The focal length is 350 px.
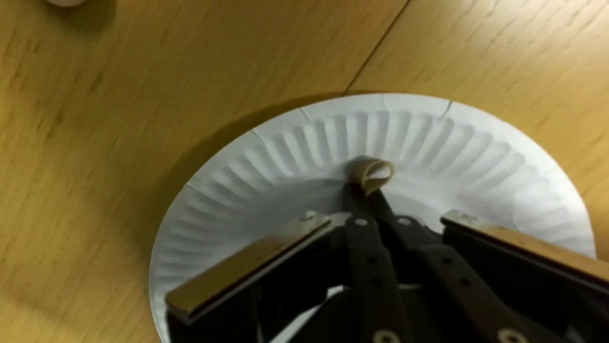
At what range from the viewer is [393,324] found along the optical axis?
0.072 metres

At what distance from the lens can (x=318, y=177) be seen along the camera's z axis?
167 mm

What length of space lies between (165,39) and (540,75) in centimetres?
16.0

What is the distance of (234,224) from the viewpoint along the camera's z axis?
0.591ft

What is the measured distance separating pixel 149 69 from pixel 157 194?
6.3cm

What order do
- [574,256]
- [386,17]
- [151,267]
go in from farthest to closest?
1. [151,267]
2. [386,17]
3. [574,256]

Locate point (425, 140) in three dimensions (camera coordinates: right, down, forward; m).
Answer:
(0.053, -0.014, 0.154)

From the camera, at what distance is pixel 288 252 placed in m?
0.108

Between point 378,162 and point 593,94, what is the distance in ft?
0.308

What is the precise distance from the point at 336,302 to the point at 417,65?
0.346 feet

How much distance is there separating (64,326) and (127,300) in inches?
2.02

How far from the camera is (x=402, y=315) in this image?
0.244 feet

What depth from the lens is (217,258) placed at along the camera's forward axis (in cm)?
19.2

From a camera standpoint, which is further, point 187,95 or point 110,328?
point 110,328

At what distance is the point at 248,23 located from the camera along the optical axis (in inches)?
5.74

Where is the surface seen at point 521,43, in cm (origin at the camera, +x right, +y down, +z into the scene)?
(8.8, -5.2, 14.2)

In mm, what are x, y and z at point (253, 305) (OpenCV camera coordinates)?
(-13, 34, 88)

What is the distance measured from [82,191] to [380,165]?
15.4 cm

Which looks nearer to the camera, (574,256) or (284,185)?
(574,256)

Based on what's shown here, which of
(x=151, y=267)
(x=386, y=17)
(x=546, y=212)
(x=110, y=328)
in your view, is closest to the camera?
(x=386, y=17)

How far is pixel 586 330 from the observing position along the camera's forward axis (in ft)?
0.290

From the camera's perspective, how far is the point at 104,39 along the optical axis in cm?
15.2

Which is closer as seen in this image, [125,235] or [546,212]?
[546,212]
